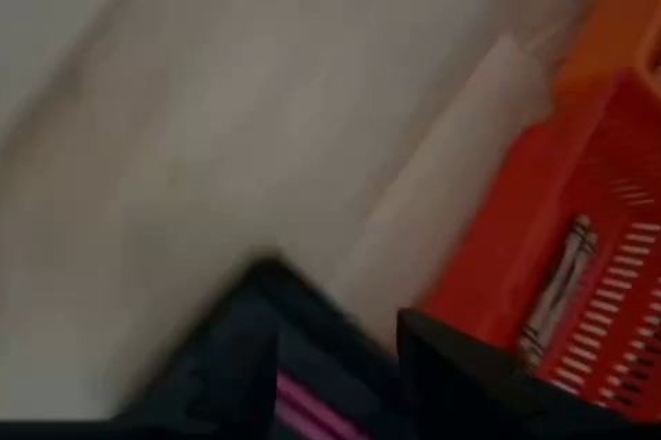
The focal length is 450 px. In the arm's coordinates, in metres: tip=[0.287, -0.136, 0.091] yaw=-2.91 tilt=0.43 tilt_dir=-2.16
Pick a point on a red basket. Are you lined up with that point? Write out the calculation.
Red basket: at (621, 164)
Going straight down, the gripper lands at: (262, 288)
Error right in the image ≈ 0.172 m
Error up in the image ≈ 0.056 m
Image right, in the arm's axes = (cos(yaw), sin(yaw)) = (cos(-2.91), sin(-2.91)) = (-0.973, -0.230)
Image up, in the arm's axes = (-sin(yaw), cos(yaw)) = (0.230, -0.973)
Move = error right × image right + error up × image up = 0.172 × (-0.973, -0.230) + 0.056 × (0.230, -0.973) = (-0.154, -0.094) m
Goal = tip + move = (0.287, -0.136) + (-0.154, -0.094) = (0.133, -0.230) m
Length of the move = √((-0.154)² + (-0.094)²) = 0.180 m
Lined up (within 0.02 m)? 0.180 ≥ 0.02, so no
